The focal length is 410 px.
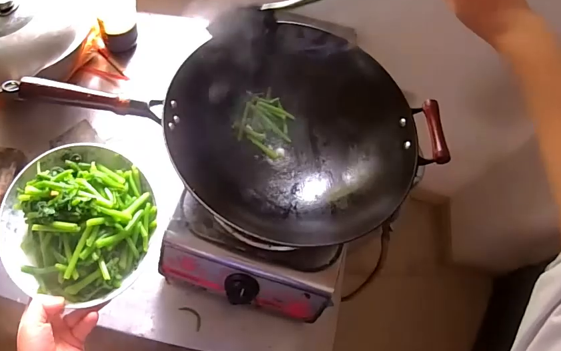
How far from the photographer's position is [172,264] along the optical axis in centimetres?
60.9

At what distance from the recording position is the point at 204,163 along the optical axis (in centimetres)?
52.8

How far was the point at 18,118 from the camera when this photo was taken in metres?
0.713

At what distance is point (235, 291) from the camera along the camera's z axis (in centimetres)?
59.8

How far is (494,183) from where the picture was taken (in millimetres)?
1625

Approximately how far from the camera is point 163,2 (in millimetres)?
877

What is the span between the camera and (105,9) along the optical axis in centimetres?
71.2
